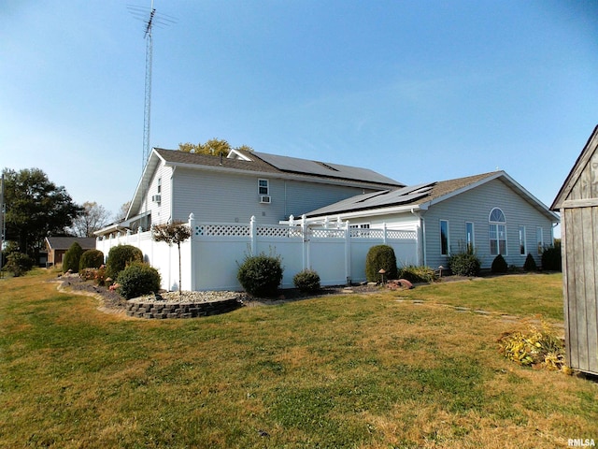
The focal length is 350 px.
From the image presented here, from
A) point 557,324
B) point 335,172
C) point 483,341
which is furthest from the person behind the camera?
point 335,172

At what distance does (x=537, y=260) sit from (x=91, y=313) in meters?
21.9

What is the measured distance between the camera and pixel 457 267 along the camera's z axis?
599 inches

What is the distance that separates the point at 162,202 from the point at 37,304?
29.6ft

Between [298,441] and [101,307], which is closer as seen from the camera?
[298,441]

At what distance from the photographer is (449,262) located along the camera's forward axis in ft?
51.2

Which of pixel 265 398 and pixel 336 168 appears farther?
pixel 336 168

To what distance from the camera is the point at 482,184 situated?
1714 cm

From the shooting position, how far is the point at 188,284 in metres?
10.0

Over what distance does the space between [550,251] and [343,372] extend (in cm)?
1999

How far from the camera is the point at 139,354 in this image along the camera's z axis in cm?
519

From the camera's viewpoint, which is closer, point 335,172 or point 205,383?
point 205,383

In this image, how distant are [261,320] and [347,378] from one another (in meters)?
3.56

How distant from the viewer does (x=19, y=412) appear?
3.39 meters

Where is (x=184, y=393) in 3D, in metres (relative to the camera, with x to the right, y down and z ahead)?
(-1.22, 1.80, 3.74)

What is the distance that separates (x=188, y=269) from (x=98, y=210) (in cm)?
6334

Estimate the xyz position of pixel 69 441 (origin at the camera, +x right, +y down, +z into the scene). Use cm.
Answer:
(-186, 176, 285)

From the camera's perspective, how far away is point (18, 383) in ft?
13.7

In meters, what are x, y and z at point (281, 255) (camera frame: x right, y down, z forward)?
(-0.56, 1.01, 11.29)

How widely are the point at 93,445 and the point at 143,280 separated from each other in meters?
7.82

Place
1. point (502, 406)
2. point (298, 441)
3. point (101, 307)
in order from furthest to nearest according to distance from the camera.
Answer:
point (101, 307) → point (502, 406) → point (298, 441)

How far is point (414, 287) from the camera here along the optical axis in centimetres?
1187

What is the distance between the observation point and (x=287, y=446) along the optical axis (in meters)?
2.74
